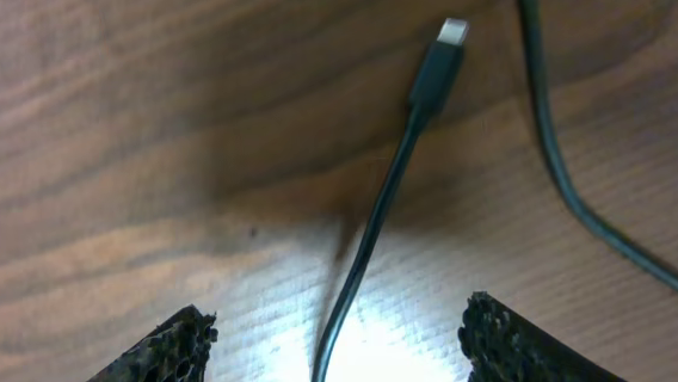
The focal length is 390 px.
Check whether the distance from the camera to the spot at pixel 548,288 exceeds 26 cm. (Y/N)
N.
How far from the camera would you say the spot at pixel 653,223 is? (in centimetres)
Looks like 14.0 cm.
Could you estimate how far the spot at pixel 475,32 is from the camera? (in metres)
Its depth is about 0.134 m.
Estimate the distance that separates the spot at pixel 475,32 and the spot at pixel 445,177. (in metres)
~0.050 m
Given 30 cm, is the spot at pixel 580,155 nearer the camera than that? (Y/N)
Y.
